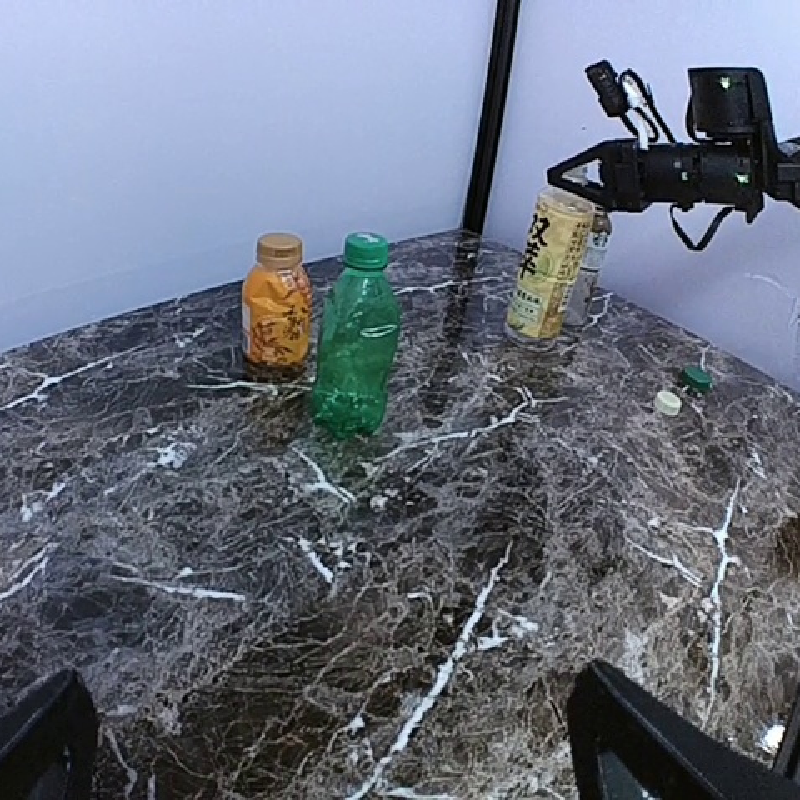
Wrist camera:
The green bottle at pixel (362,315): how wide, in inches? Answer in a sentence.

The physical width of the green bottle at pixel (362,315) comes out to 2.2 in.

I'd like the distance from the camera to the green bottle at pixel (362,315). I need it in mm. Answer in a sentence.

The distance between the lens and the green bottle at pixel (362,315) is 396 mm.

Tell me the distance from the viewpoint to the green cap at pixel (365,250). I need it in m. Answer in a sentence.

The camera is separated from the green cap at pixel (365,250) by 0.377 m.

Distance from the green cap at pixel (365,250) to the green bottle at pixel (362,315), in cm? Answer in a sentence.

Measured in 3D, the distance from the green bottle at pixel (362,315) to the green cap at pixel (365,250) is 4.6 cm.

